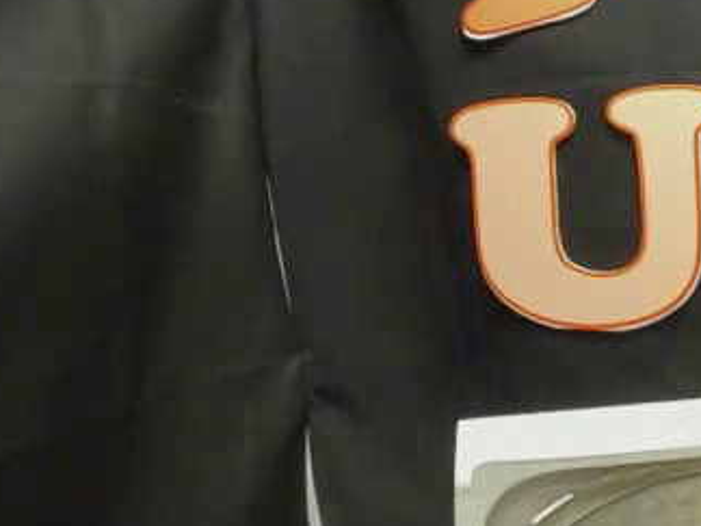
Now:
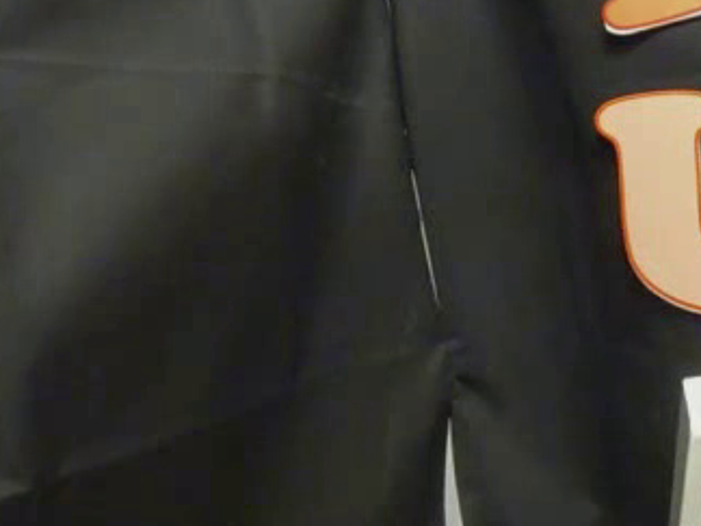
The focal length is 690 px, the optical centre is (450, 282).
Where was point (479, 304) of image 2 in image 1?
[332, 315]
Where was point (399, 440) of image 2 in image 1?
[253, 454]
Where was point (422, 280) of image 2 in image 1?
[275, 291]
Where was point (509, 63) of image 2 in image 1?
[367, 69]
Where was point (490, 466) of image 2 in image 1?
[349, 480]
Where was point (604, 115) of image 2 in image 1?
[459, 123]
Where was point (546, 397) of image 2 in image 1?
[402, 410]
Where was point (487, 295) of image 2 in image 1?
[340, 306]
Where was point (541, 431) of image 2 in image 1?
[399, 445]
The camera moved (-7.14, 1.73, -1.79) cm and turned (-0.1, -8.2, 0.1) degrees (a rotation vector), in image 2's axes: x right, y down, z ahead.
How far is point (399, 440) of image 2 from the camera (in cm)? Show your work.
In image 1: (253, 454)
Lens distortion: too large to triangulate
Depth ≈ 95.0 cm
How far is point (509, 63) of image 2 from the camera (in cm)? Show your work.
In image 1: (367, 69)
Lens distortion: too large to triangulate
Depth ≈ 97.5 cm
